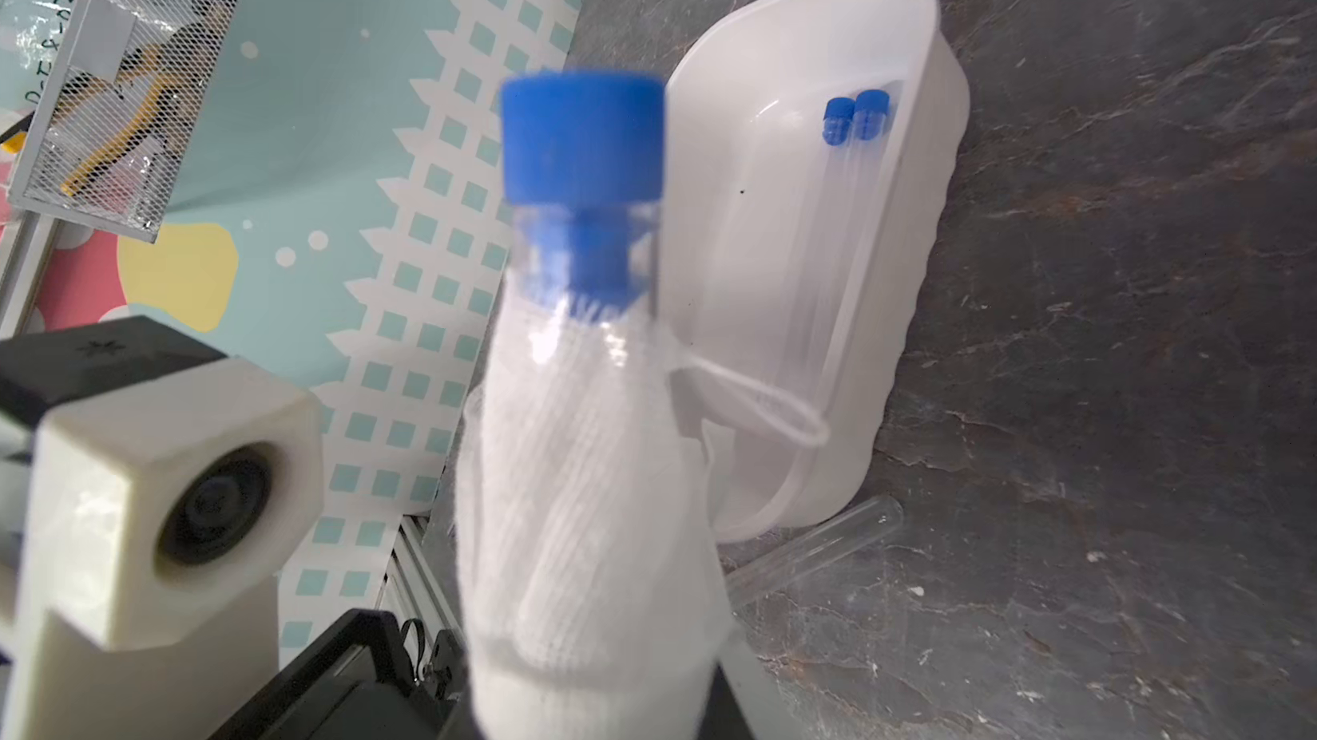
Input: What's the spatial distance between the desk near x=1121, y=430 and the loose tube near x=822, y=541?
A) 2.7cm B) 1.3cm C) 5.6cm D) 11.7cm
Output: D
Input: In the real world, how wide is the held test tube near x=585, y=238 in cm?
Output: 1.6cm
